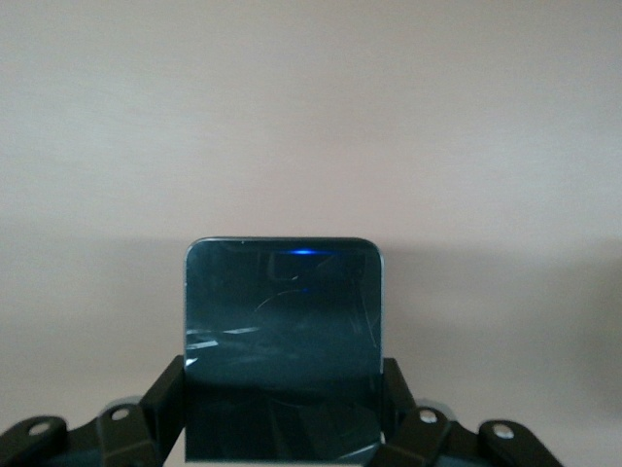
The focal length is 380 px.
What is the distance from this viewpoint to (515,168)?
10.20 inches

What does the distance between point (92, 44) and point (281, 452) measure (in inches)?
9.79

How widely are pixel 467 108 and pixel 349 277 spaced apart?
0.176 m

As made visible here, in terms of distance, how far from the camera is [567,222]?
0.873ft

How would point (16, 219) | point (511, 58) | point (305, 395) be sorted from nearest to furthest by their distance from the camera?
point (305, 395), point (16, 219), point (511, 58)

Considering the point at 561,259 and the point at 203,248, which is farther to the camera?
the point at 561,259

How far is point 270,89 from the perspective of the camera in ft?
0.786

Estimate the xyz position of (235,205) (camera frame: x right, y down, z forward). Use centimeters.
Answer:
(-5.0, -1.9, 24.4)

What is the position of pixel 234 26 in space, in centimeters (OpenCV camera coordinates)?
(-4.9, -13.1, 23.4)

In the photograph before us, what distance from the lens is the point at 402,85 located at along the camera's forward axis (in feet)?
0.811

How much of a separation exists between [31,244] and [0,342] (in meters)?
0.066

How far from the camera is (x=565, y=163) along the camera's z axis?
0.262 metres

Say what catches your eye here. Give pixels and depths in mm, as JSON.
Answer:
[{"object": "phone", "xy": [283, 341], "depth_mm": 139}]

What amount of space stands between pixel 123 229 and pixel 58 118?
7.8 centimetres

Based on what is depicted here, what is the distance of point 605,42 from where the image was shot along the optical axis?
0.845 ft

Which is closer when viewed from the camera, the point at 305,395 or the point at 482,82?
the point at 305,395

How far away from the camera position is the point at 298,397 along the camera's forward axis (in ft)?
0.454

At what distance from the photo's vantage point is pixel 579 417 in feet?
0.917
